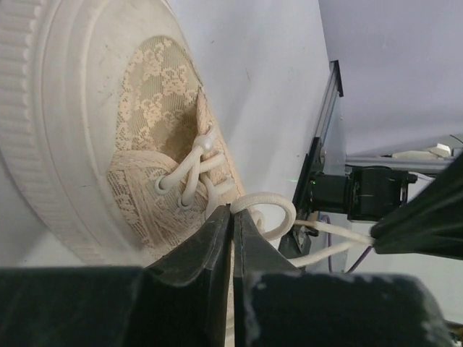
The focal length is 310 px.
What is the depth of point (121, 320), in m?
0.032
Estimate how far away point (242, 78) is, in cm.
30.5
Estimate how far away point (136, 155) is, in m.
0.127
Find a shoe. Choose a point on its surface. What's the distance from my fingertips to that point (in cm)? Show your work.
Where the fingertips would meet: pixel (235, 212), depth ≈ 14.9 cm
Shoe: pixel (113, 148), depth ≈ 12.0 cm
Forward = object depth − fingertip depth = 12.0 − 14.9 = -2.9 cm
Right of the fingertips ≈ -4.6 cm
Down from the fingertips ≈ -2.7 cm
Distance = √(forward² + right² + down²) = √((-2.9)² + (-4.6)² + (-2.7)²) = 6.1 cm
